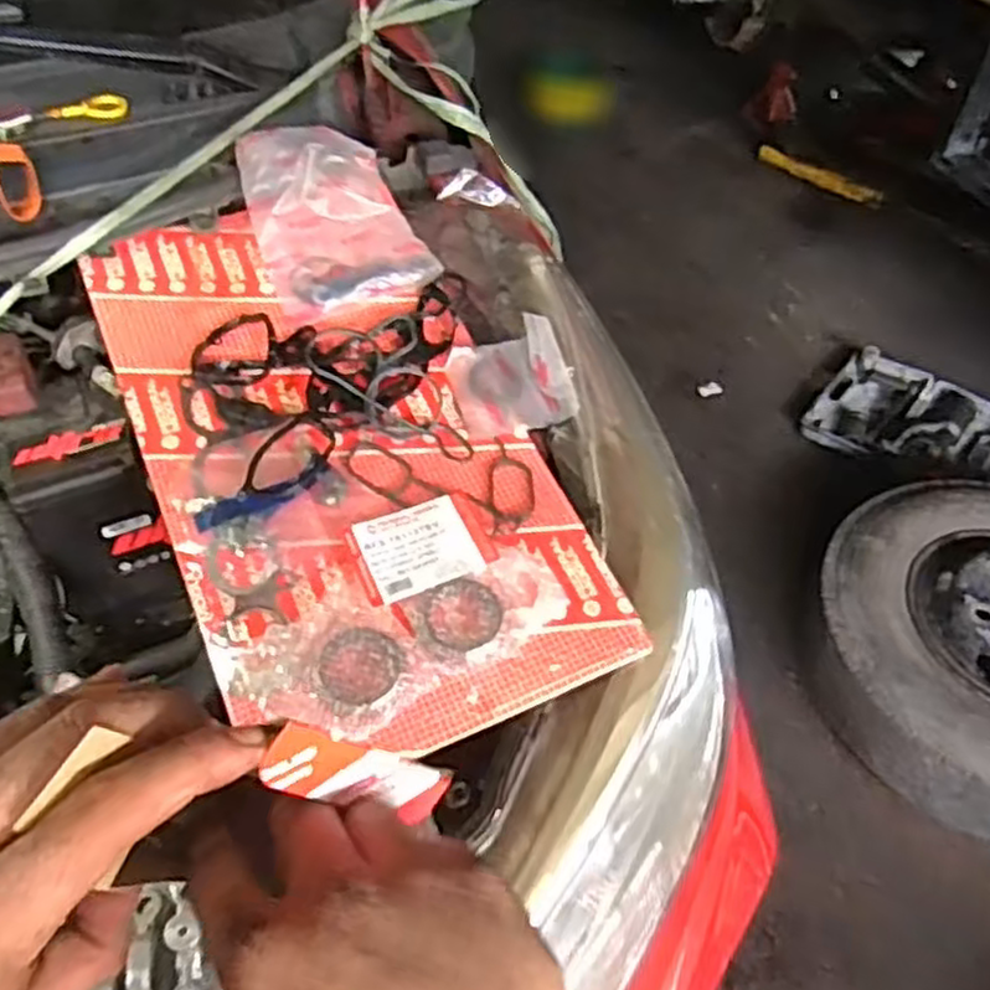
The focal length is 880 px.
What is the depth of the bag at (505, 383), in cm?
73.7
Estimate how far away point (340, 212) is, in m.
0.763
